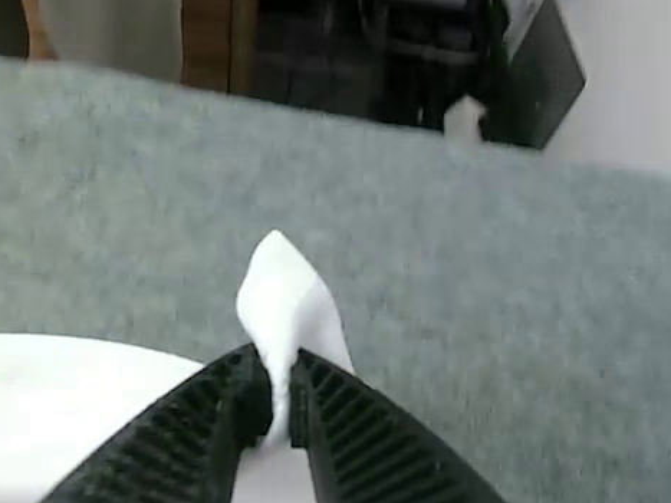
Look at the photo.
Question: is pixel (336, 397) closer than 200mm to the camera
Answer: yes

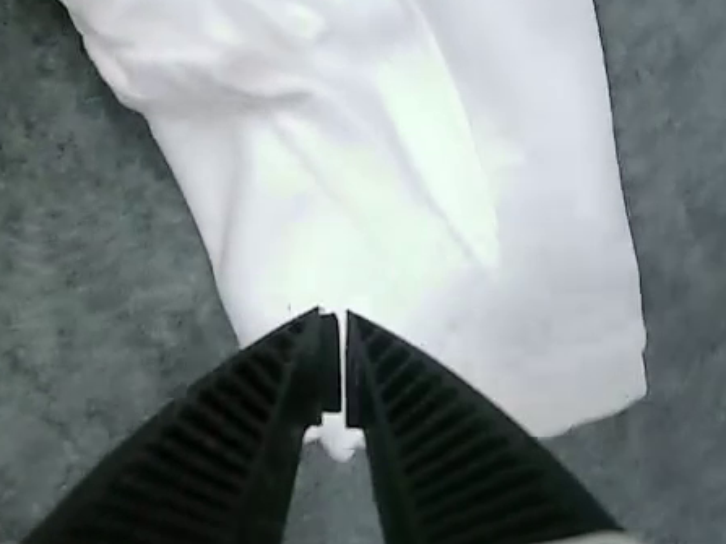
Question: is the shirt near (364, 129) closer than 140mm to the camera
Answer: no

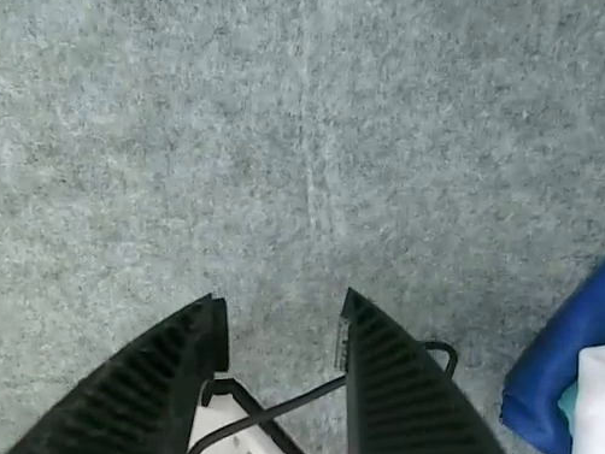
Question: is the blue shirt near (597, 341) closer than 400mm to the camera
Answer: yes

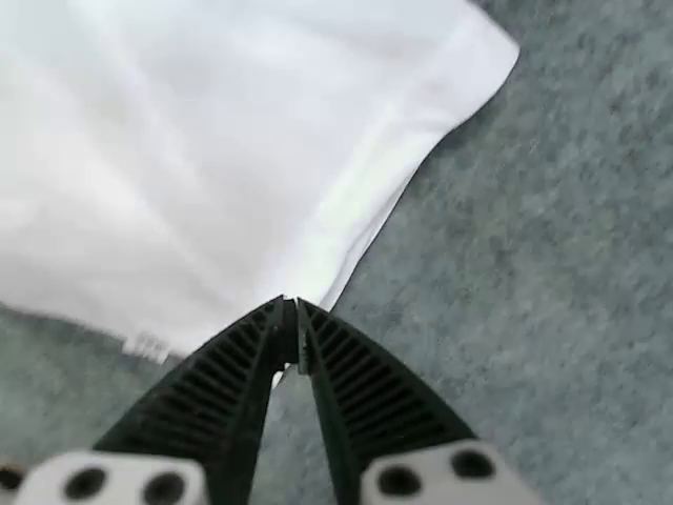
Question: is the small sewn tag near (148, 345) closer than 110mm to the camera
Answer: no

